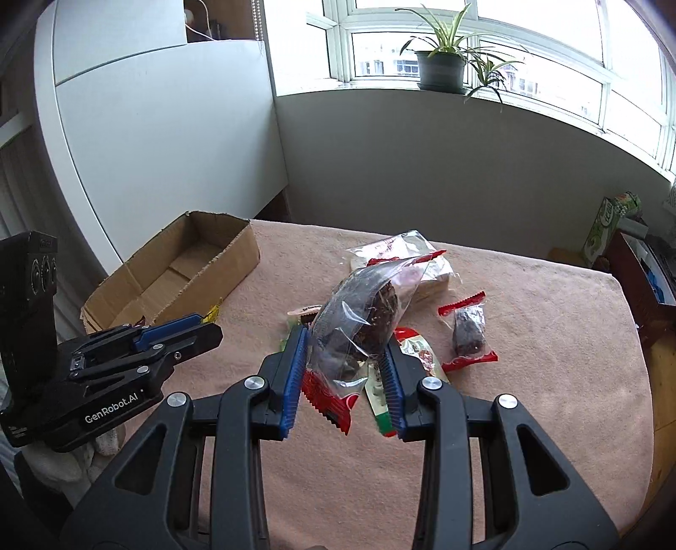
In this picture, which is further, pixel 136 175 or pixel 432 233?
pixel 432 233

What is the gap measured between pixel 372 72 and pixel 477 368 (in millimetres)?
1497

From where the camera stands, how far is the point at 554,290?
0.27 m

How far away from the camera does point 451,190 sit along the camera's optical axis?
709mm

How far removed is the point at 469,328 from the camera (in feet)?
0.71

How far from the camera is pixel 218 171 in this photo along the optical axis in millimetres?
552

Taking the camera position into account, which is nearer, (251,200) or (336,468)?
(336,468)

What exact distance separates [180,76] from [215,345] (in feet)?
1.79

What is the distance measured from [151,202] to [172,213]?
0.208 feet

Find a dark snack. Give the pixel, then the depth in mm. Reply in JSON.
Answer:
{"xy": [359, 317], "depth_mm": 96}

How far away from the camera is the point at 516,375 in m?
0.20

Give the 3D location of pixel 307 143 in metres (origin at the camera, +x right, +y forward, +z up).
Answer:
(-0.099, 0.754, 0.390)

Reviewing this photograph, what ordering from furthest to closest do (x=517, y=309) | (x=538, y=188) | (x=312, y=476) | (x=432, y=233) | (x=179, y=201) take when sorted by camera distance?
(x=432, y=233)
(x=538, y=188)
(x=179, y=201)
(x=517, y=309)
(x=312, y=476)

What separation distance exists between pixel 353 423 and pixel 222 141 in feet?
2.07

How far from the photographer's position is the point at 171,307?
0.760ft

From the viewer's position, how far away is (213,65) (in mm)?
418

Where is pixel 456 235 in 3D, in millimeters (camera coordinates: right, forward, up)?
(389, 800, 104)

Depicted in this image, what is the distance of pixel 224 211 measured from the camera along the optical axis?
60.5 centimetres
